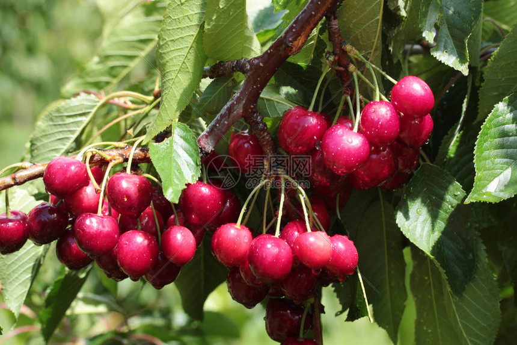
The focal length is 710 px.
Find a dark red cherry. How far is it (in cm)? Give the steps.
Location: (136, 253)
Edges: (134, 280), (138, 230)
Apparent size = sqrt((138 - 134)^2 + (280 - 230)^2) = 50 px
Physical size ≈ 2.4 cm
Distance = focal length * physical size / apparent size = 710 * 2.4 / 50 = 34.1 cm
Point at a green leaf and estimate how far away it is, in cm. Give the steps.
Location: (439, 223)
Edges: (418, 168), (464, 288)
Apparent size = sqrt((464 - 418)^2 + (288 - 168)^2) = 129 px
Physical size ≈ 6.7 cm
Distance = focal length * physical size / apparent size = 710 * 6.7 / 129 = 36.9 cm
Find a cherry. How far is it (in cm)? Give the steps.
Location: (344, 149)
Edges: (329, 128), (356, 167)
Apparent size = sqrt((356 - 329)^2 + (167 - 128)^2) = 47 px
Physical size ≈ 2.3 cm
Distance = focal length * physical size / apparent size = 710 * 2.3 / 47 = 34.7 cm
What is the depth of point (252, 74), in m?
0.371
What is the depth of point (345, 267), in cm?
34.2
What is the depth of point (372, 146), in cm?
36.0
